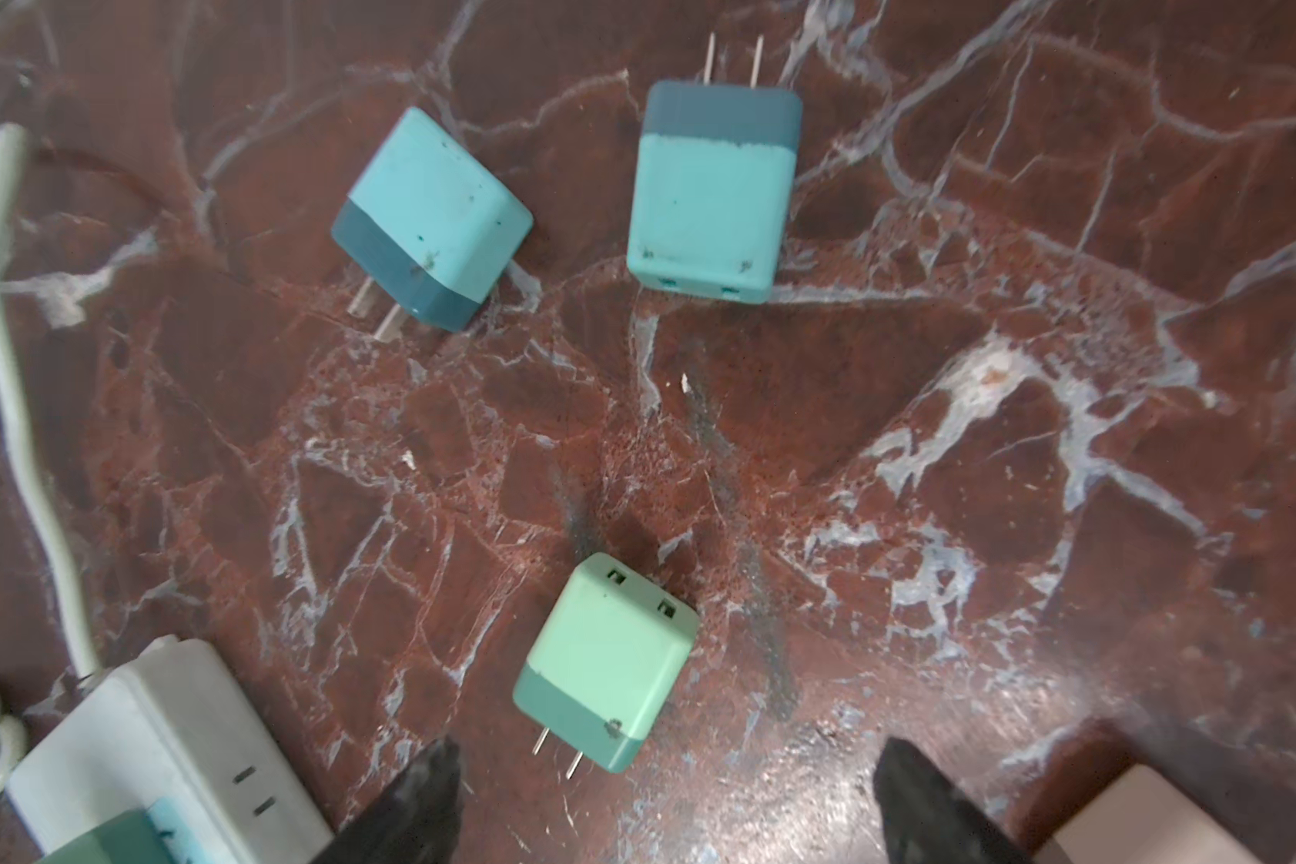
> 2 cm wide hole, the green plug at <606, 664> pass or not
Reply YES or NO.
NO
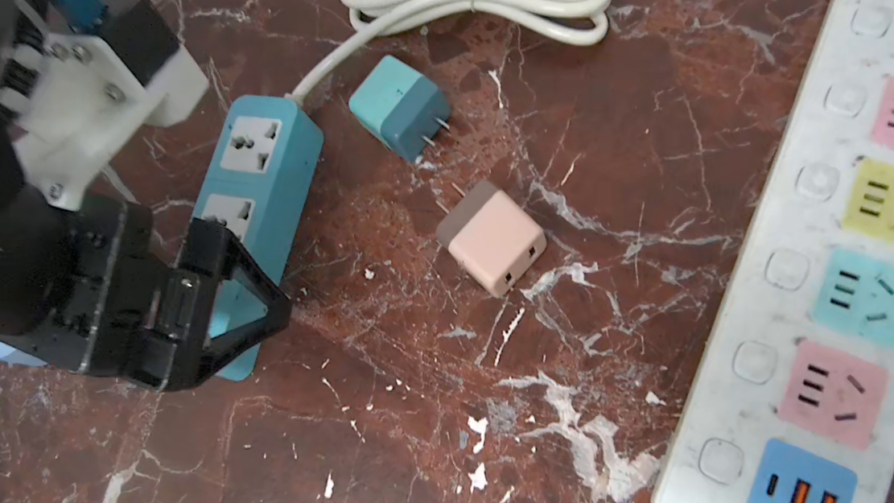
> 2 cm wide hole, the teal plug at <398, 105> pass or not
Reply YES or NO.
NO
